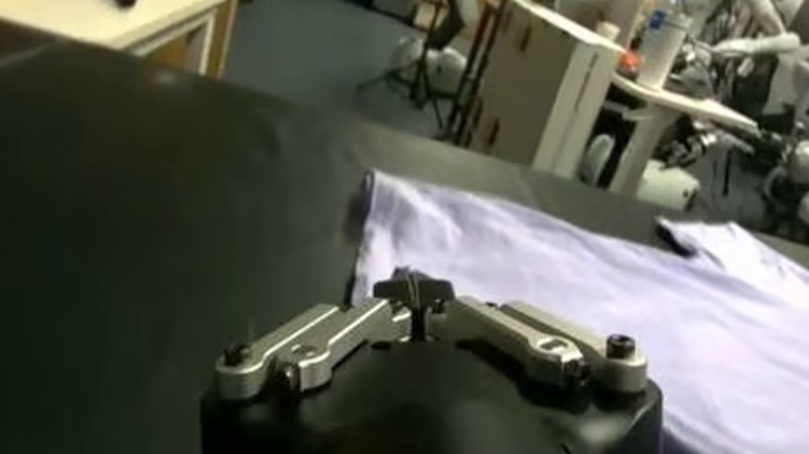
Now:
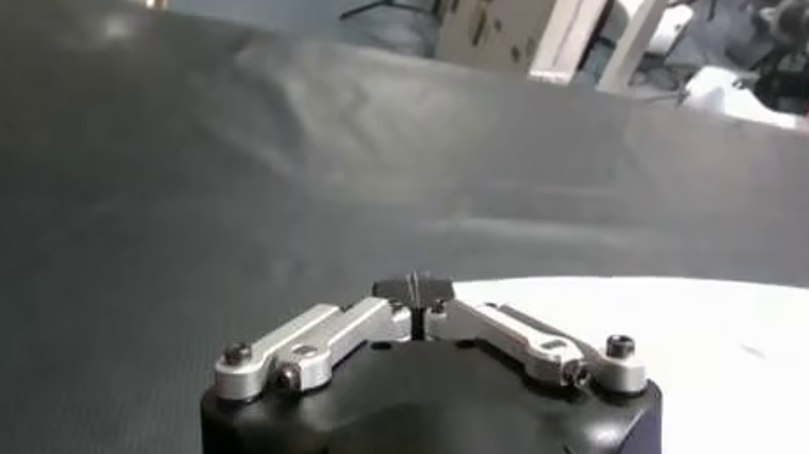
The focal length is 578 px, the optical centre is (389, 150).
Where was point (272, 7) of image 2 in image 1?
hidden
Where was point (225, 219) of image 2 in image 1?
[212, 177]
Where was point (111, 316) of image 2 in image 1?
[127, 202]
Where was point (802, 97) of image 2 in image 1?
hidden
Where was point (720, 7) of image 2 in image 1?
[732, 185]
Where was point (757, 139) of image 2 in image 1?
[653, 213]
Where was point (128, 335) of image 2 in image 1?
[136, 212]
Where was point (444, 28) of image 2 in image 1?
hidden
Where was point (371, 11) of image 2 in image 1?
hidden
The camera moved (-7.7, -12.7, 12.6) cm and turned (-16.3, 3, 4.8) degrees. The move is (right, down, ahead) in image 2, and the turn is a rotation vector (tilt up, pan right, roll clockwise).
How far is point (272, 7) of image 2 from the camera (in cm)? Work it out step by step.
Same point in image 1: hidden, so can't triangulate
Estimated depth ≈ 233.7 cm
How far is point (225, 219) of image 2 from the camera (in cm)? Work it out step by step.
Same point in image 1: (212, 177)
Lens distortion: small
Without the rotation = (212, 177) rotated by (16.3, -3, -4.8) degrees = (169, 26)
Disparity in y = 26 − 219 = -193 px
Pixels from centre = 26 − 150 = -124 px
Depth = (focal length × move down − pixels from centre × move ahead) / disparity = (578 × (-12.7) − (-124) × 12.6) / (-193) = (-7340.6 − (-1562.4)) / (-193) = -5778.2 / (-193) = 29.9 cm
